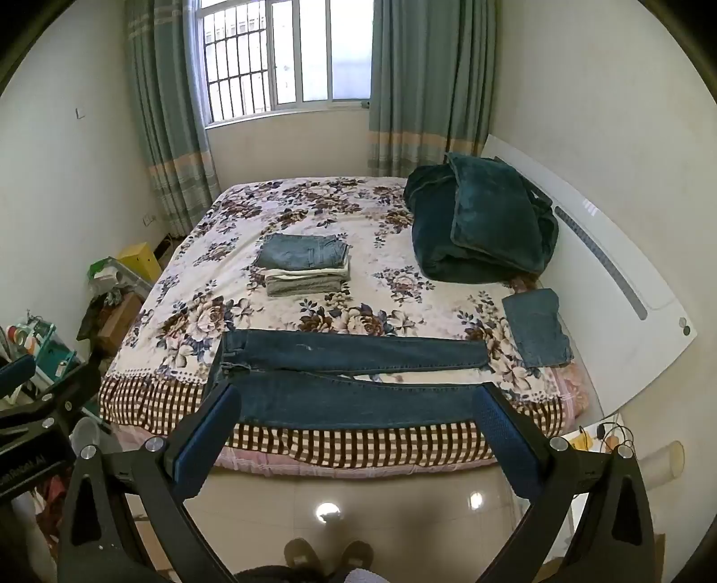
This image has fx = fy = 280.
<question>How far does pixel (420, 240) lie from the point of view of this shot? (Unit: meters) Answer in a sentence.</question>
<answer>The camera is separated from pixel (420, 240) by 1.205 m.</answer>
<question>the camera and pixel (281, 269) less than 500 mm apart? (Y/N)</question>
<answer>N</answer>
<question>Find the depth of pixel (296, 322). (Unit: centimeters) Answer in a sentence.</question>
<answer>The z-distance from the camera to pixel (296, 322) is 100.4 cm.</answer>
